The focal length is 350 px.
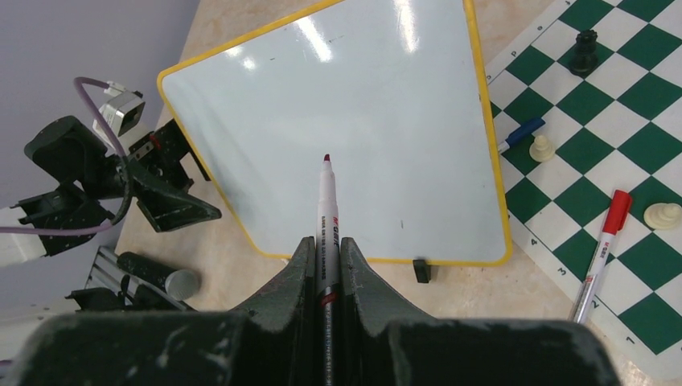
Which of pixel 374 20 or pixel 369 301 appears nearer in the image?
pixel 369 301

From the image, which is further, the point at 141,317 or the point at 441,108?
the point at 441,108

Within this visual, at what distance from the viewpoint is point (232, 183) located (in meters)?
0.451

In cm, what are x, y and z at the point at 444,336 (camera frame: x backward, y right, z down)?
(-3.2, 1.0, 1.3)

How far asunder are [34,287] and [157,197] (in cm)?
55.5

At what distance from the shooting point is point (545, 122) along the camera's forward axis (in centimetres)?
37.4

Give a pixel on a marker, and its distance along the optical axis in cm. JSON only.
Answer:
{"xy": [326, 205], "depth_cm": 15.1}

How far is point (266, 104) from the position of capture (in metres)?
0.350

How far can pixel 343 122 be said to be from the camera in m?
0.325

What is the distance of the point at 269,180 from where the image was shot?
416 mm

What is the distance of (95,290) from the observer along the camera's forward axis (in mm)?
540

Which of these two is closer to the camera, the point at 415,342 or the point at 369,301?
the point at 415,342

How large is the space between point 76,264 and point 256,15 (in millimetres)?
673

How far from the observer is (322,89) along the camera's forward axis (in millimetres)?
314

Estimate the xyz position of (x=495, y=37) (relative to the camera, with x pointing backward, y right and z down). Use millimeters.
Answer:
(-423, 190, -194)

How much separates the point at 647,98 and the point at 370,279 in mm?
392

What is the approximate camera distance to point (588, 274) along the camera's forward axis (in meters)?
0.322

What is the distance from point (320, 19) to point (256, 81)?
0.095m
